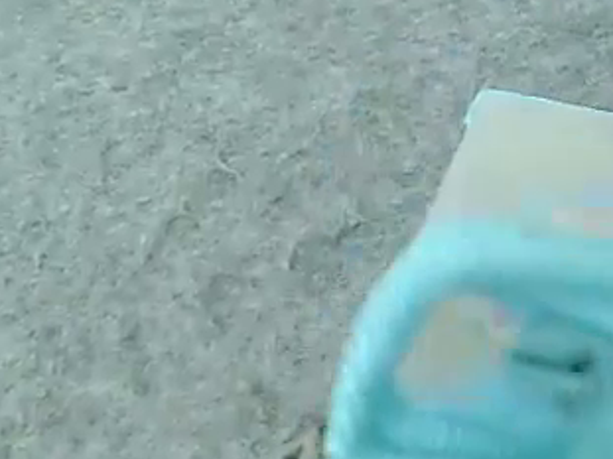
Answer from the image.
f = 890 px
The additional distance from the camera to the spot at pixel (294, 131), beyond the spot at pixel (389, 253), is 3.9 centimetres.
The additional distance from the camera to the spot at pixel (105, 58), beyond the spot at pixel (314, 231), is 7.5 centimetres.
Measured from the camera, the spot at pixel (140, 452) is 23.1 centimetres away.
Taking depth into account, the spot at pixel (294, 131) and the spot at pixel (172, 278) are 6.1 centimetres apart.
